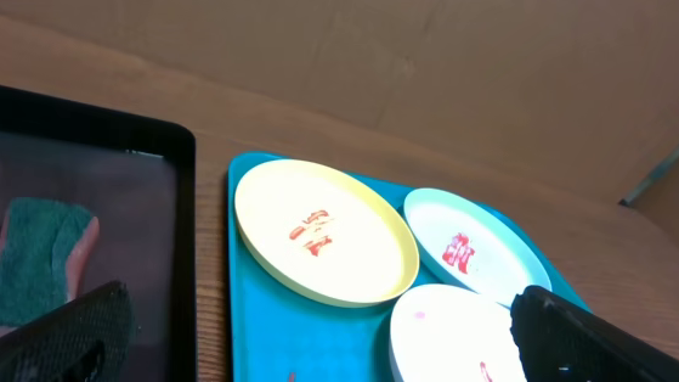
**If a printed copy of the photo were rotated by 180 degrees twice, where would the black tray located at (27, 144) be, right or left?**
Left.

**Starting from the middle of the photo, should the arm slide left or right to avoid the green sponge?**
Right.

